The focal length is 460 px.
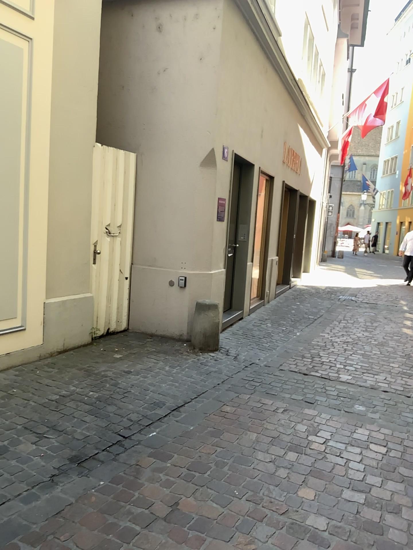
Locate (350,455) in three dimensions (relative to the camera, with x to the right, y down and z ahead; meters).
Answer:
(0.91, 1.16, 2.94)

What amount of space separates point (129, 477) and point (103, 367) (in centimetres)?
186

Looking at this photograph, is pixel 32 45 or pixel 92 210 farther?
pixel 92 210

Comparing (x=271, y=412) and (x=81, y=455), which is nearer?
(x=81, y=455)

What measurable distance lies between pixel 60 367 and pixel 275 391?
6.37 ft

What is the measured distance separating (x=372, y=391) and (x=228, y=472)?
2086 mm

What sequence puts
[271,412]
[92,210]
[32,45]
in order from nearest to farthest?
[271,412] → [32,45] → [92,210]

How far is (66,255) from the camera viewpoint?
4.63 meters

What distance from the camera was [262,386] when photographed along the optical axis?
13.6 ft

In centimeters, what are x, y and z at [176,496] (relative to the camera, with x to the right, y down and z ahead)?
(-16, 115, 237)

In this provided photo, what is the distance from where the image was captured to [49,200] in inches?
171

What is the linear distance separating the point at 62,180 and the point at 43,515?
3.14 meters

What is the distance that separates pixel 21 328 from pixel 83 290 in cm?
91

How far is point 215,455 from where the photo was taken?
282 cm

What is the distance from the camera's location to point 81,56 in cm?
453

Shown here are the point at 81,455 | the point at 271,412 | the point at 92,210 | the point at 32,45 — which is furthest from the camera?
the point at 92,210

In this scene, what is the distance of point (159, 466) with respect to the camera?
2654 millimetres

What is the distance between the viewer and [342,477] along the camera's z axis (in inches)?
105

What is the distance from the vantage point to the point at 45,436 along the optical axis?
2.93 meters

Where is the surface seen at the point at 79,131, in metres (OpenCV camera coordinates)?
(-1.28, -1.43, 4.62)

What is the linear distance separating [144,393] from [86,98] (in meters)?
2.97

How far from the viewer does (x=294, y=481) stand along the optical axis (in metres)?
2.59
